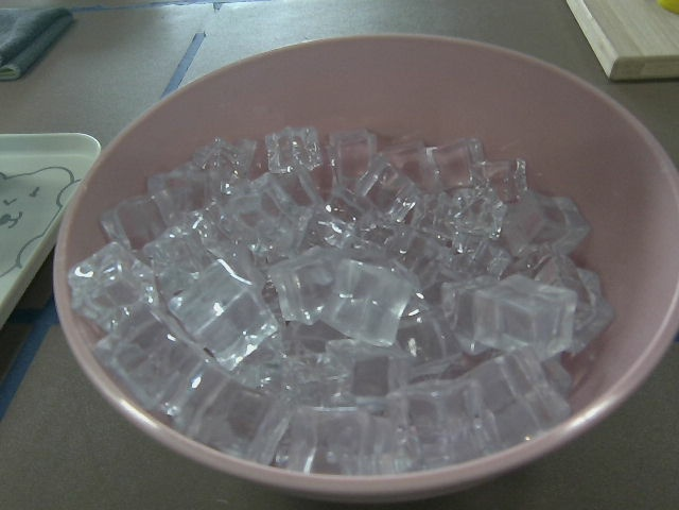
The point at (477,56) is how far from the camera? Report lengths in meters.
0.219 meters

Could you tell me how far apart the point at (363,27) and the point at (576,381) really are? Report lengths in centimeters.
39.1 centimeters

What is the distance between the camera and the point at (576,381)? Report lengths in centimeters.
15.3 centimeters

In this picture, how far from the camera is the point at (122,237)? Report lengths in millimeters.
178 millimeters

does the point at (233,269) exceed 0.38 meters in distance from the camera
no

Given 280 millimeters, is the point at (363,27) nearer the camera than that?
no

